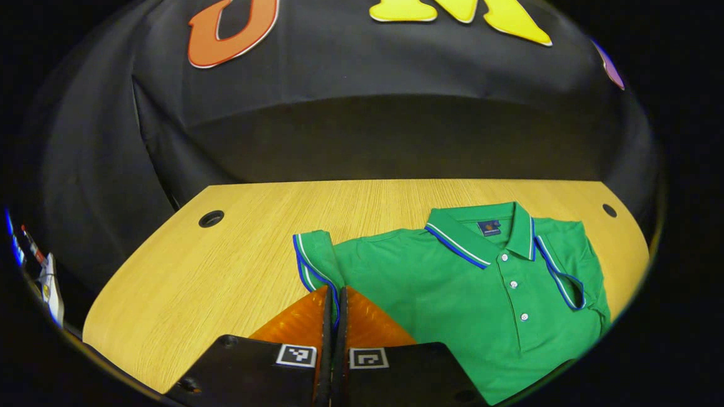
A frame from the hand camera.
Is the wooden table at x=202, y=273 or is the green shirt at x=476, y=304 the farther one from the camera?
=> the wooden table
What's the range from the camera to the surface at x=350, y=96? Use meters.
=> 0.246 m
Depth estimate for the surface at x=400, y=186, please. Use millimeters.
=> 319 mm
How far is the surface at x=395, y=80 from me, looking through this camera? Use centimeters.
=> 22.4 cm
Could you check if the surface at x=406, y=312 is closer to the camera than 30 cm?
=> yep
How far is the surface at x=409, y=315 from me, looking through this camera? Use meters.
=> 0.136 m
